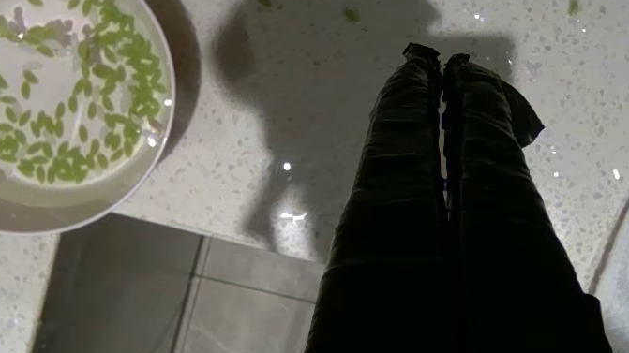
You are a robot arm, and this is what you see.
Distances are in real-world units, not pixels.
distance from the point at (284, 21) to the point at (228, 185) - 9 cm.
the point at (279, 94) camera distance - 31 cm.
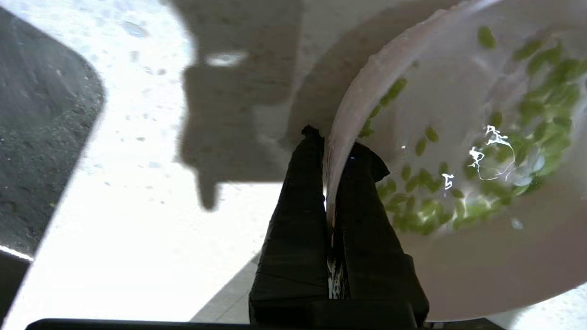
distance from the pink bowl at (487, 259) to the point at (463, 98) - 9 cm.
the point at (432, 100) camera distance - 14 cm.
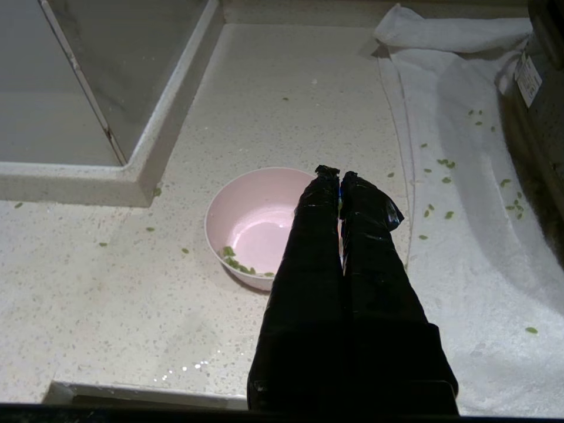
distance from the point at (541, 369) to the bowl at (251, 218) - 28 cm.
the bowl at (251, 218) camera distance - 39 cm.
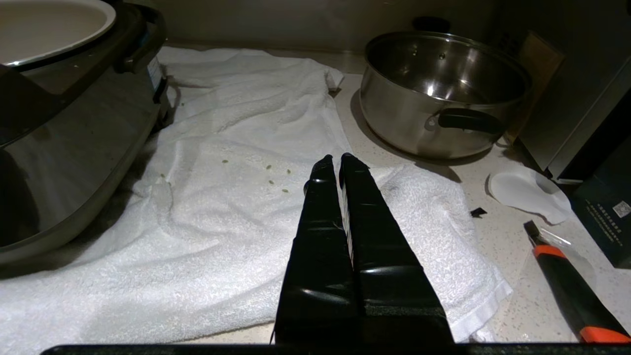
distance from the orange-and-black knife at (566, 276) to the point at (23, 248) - 52 cm.
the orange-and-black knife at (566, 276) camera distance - 33 cm.
